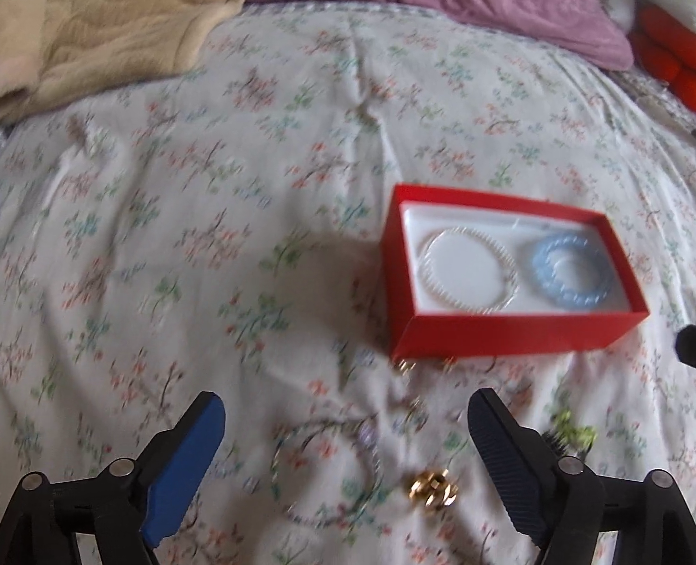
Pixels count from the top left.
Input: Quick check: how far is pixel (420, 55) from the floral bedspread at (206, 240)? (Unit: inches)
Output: 13 in
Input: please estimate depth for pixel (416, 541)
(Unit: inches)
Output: 6 in
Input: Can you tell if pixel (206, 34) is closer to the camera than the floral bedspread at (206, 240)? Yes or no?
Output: no
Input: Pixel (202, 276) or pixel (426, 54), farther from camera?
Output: pixel (426, 54)
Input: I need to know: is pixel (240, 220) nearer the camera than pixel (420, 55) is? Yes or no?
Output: yes
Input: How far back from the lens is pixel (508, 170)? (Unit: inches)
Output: 12 in
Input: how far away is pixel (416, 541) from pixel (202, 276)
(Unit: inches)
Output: 9 in
